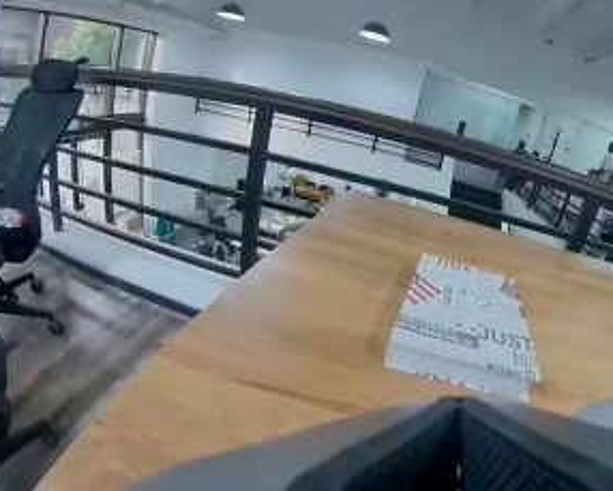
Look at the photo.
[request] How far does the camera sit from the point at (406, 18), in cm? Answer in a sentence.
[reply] From where the picture was taken, the point at (406, 18) is about 472.4 centimetres away.
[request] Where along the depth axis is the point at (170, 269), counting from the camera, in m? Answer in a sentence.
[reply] Seen from the camera, the point at (170, 269) lies at a depth of 1.713 metres.
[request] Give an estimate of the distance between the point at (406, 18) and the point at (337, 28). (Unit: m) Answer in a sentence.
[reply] The 3D distance between the point at (406, 18) and the point at (337, 28) comes to 1.252 metres.
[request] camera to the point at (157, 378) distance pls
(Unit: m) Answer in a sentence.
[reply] The point at (157, 378) appears at a camera distance of 0.295 metres.
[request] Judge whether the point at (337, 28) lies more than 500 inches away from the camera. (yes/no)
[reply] no
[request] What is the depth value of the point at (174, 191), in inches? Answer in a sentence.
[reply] In camera coordinates, the point at (174, 191) has a depth of 247.3 inches.
